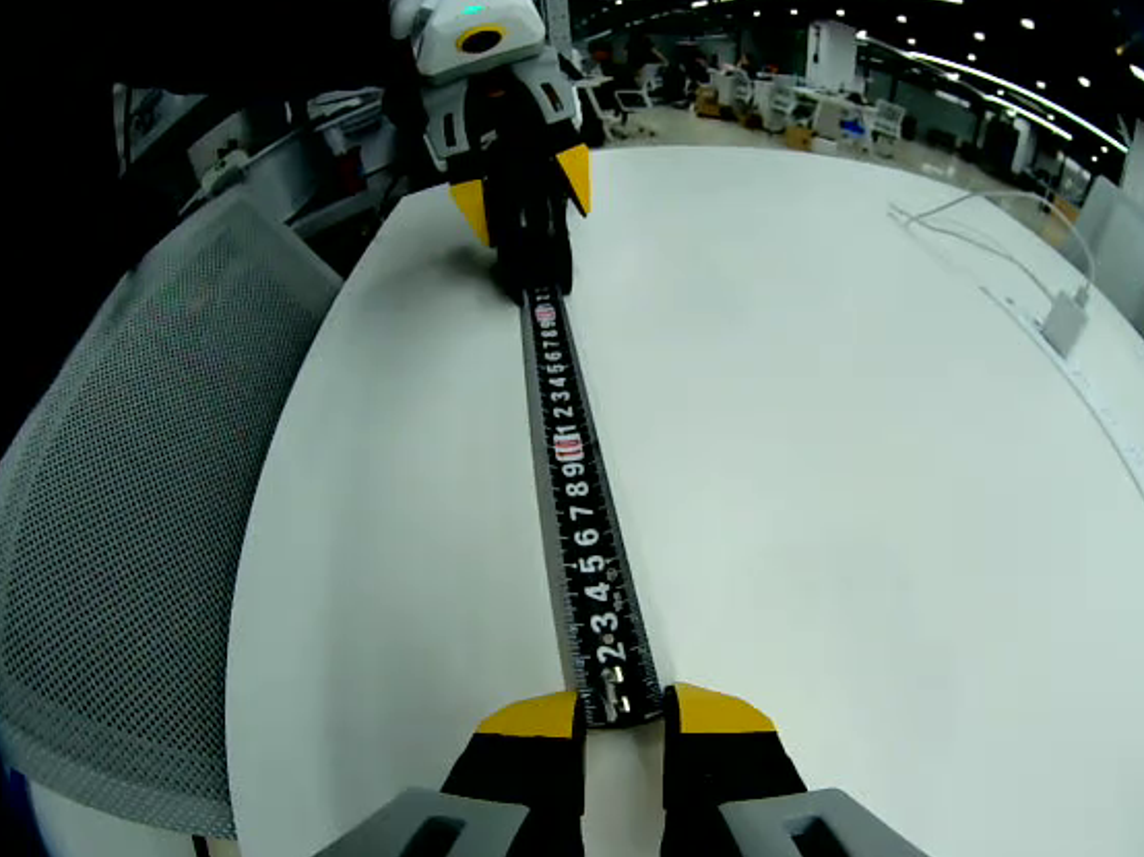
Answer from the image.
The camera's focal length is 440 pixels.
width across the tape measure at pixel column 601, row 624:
27 millimetres
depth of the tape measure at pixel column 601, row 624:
131 millimetres
